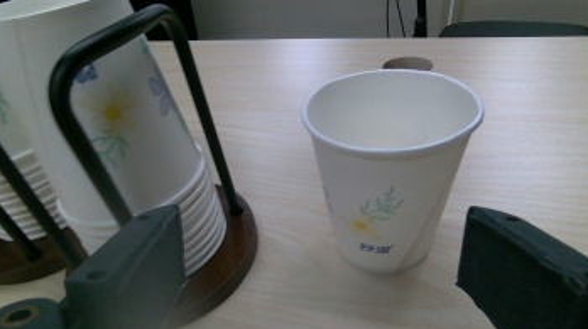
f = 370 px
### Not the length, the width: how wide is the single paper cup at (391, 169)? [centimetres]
6.5

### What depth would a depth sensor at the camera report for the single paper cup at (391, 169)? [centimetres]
13.5

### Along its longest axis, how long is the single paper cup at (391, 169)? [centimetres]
9.4

